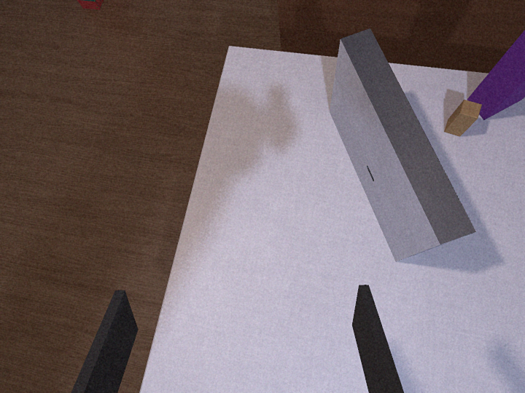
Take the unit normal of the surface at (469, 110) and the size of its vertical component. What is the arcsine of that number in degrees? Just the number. 90
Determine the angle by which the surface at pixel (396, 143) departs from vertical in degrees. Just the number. 89
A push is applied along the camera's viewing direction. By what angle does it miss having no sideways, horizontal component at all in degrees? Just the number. 17
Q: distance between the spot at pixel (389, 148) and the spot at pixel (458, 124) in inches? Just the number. 7
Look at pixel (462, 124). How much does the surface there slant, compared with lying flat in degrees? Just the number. 90
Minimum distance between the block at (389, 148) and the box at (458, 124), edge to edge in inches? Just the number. 4
